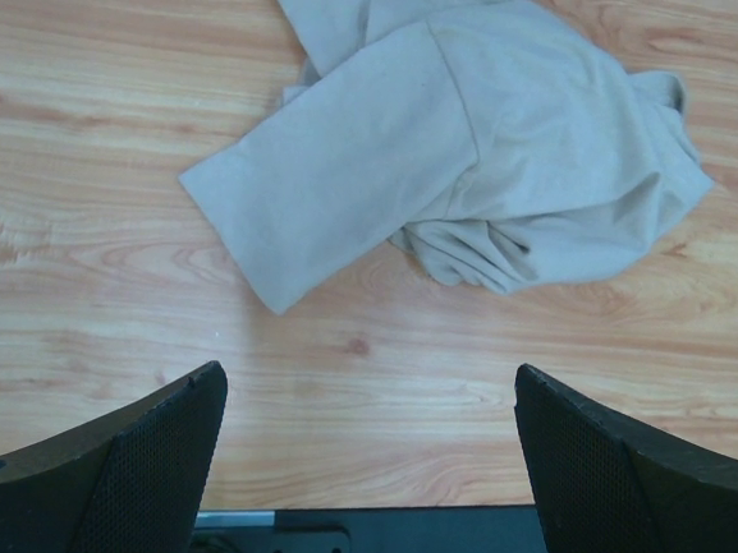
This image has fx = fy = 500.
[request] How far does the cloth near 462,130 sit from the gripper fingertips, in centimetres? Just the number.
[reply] 21.1
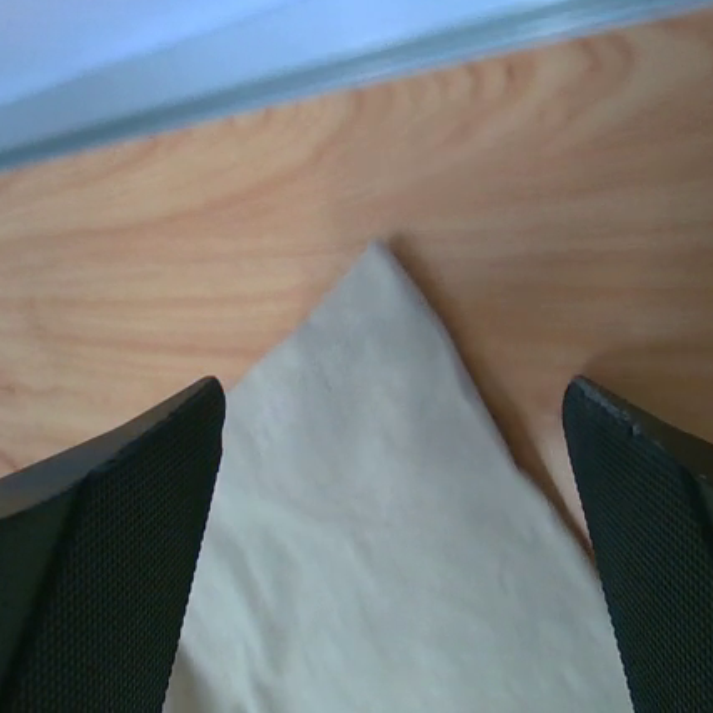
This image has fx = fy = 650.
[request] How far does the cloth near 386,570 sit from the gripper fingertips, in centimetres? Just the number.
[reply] 6.5
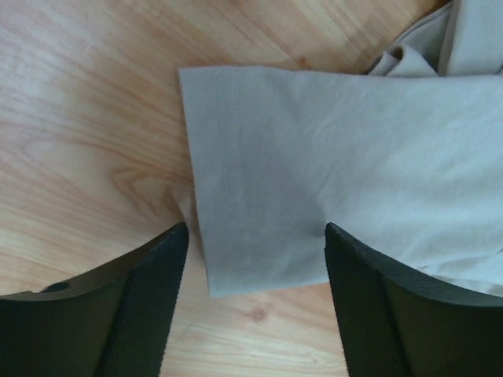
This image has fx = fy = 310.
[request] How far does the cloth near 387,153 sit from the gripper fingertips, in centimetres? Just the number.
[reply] 7.1
